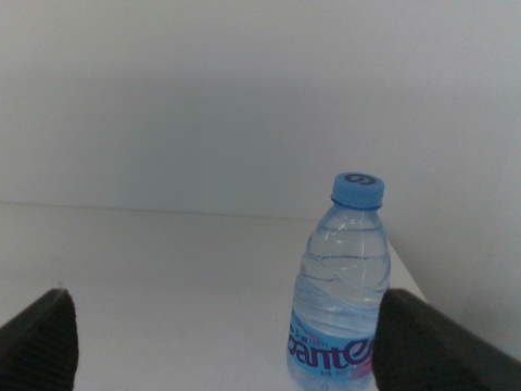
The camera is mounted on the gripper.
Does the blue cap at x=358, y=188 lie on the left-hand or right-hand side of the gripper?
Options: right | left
right
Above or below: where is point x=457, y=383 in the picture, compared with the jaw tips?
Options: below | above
below
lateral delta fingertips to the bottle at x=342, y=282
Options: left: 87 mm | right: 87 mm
right: 87 mm
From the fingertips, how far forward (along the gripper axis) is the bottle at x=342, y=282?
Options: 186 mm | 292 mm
186 mm
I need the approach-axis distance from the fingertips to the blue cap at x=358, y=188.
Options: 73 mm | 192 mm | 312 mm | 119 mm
192 mm
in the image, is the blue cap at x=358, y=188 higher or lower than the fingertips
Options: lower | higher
higher
